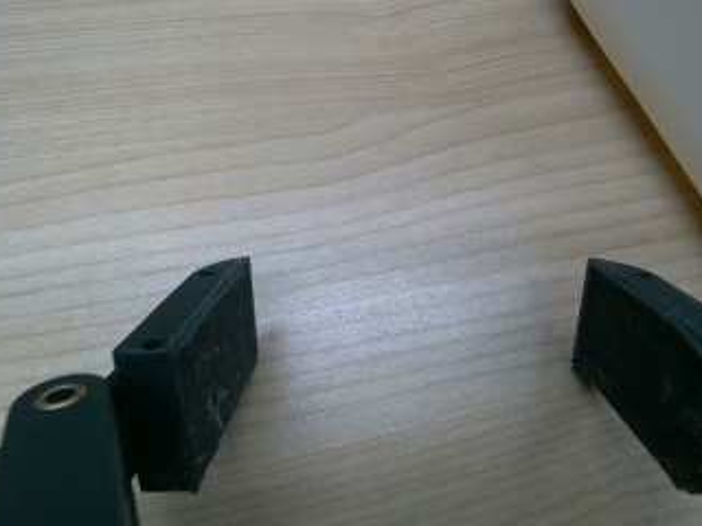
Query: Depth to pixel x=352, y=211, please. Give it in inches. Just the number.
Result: 6.3
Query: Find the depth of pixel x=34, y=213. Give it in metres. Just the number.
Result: 0.157
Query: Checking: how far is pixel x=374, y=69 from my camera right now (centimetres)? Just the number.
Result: 18.3
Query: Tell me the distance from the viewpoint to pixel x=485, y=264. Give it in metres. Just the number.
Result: 0.154
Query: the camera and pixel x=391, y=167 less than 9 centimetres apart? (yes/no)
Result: No
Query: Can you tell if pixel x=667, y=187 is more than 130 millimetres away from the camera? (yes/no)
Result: Yes
